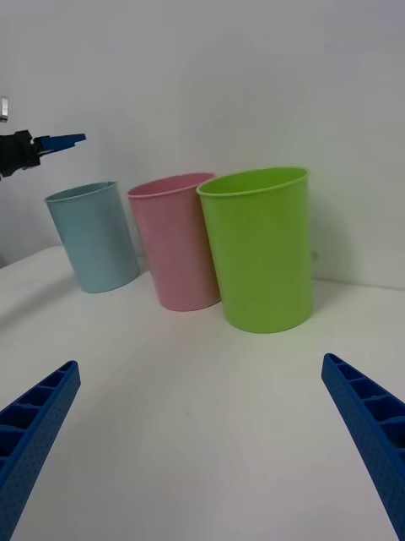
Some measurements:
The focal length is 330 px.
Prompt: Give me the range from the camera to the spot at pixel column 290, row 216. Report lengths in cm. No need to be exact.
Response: 41 cm

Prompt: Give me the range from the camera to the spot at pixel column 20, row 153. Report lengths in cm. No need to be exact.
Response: 55 cm

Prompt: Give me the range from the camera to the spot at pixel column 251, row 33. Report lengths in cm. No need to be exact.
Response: 47 cm

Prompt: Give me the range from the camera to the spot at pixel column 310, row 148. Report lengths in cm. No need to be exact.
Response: 50 cm

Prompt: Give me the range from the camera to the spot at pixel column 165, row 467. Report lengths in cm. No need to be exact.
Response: 35 cm

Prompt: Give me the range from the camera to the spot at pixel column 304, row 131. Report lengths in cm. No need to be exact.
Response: 49 cm

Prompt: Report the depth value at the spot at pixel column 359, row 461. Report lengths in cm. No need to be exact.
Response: 31 cm

